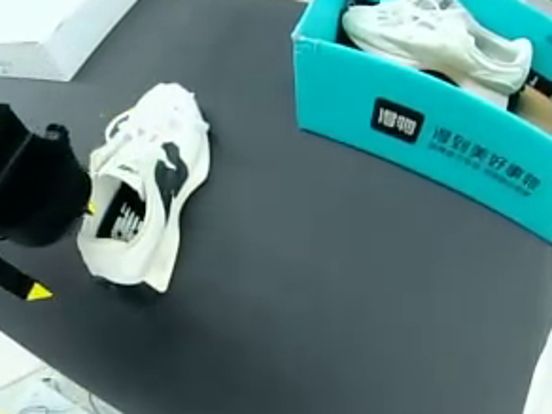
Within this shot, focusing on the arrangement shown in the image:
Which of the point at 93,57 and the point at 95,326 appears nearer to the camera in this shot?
the point at 95,326

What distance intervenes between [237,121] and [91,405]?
0.926 metres

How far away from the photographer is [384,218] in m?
0.474

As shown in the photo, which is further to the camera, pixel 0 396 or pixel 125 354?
pixel 0 396

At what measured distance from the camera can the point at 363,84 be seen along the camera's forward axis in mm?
417

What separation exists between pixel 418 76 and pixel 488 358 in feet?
1.011

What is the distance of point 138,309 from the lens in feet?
1.409

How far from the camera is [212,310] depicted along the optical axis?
0.427 metres

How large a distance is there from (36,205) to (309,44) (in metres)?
0.312

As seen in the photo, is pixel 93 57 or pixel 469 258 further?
pixel 93 57

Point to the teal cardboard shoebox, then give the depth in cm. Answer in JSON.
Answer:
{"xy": [462, 144], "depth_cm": 41.8}

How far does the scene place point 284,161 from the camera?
51.2 centimetres

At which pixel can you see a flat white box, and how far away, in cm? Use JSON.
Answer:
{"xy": [50, 14], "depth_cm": 56.8}

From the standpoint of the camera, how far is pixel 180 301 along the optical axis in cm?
43.2

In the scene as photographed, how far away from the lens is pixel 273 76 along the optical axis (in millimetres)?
585

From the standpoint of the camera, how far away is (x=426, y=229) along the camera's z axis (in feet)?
1.535

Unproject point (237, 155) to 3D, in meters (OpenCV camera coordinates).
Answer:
(-0.048, -0.066, 0.519)

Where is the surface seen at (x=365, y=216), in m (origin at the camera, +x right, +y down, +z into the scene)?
(0.109, 0.008, 0.476)

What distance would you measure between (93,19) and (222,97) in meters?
0.302
